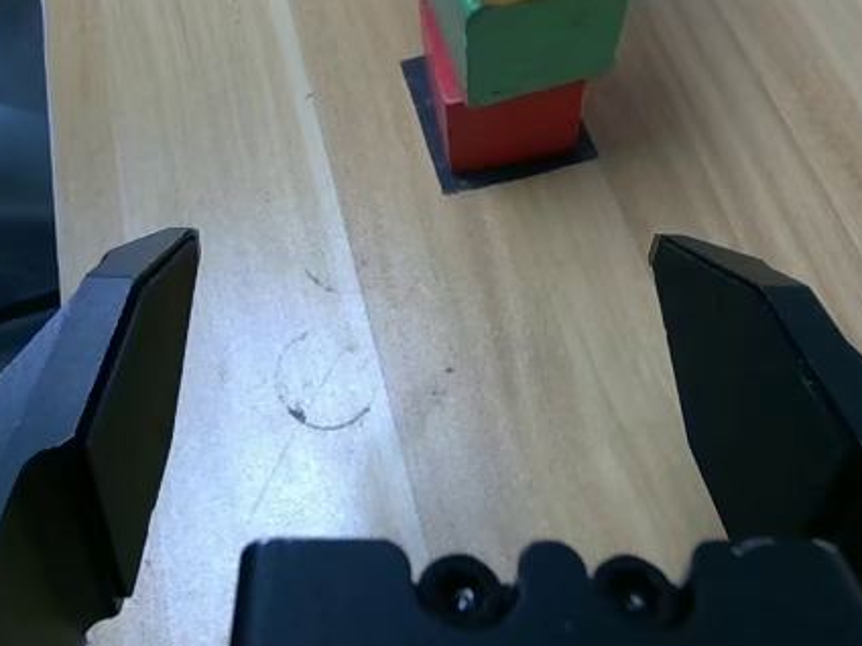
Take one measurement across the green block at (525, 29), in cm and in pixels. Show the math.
Real size ≈ 4.7 cm
Edges: (433, 6), (614, 53)
Size in the image = √((614 − 433)² + (53 − 6)²) = 187 px
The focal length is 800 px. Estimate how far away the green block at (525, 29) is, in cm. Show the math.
Depth = focal length × real size / size in the image = 800 × 4.7 / 187 = 20.1 cm
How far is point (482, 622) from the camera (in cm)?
5.9
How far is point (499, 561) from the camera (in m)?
0.197
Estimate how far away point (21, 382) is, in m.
0.086
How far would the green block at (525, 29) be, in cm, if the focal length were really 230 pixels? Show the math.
Depth = focal length × real size / size in the image = 230 × 4.7 / 187 = 5.8 cm
